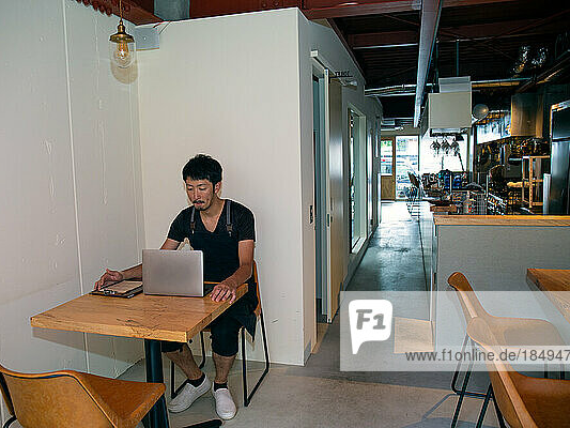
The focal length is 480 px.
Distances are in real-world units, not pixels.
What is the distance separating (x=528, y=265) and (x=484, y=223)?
41 cm

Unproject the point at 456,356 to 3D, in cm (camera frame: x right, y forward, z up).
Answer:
(124, 353, -104)

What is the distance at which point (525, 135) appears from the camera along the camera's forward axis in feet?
28.6

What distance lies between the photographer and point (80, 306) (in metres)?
2.27

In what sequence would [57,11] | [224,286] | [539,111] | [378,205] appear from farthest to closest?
[378,205], [539,111], [57,11], [224,286]

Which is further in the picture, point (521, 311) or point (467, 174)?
point (467, 174)

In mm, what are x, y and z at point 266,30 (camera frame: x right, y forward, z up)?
(-125, 3297, 1254)

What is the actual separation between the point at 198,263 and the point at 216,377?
0.93 m

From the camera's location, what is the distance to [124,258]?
11.3 feet

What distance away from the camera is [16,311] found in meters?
2.52

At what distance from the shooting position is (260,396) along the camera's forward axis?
3.01 meters

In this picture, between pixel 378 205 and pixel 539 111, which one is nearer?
pixel 539 111

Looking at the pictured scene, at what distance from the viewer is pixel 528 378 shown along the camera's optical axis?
1982 mm

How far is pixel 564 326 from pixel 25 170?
331cm

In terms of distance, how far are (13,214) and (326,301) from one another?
2737mm

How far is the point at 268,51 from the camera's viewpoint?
331cm

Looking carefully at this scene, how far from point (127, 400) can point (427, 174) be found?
1430 cm

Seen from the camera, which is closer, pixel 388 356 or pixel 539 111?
pixel 388 356

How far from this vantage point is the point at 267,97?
132 inches

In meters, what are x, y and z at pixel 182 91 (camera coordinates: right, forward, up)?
(-0.75, 3.51, 0.90)

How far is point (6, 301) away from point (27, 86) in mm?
1146

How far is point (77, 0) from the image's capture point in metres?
2.92

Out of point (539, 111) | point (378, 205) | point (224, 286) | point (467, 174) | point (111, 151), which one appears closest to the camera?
point (224, 286)
